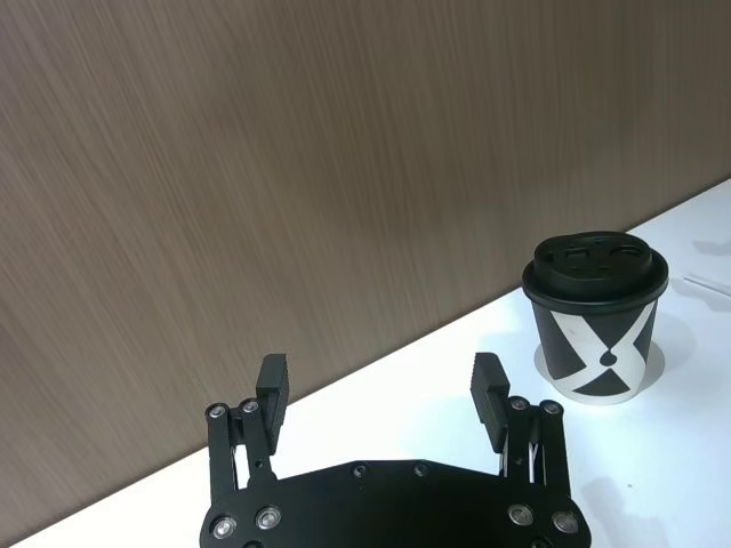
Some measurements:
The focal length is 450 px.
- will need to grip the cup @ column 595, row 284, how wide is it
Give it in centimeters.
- About 7.9 cm.
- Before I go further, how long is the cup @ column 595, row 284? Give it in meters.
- About 0.123 m.
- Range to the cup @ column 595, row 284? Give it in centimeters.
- About 27.7 cm.
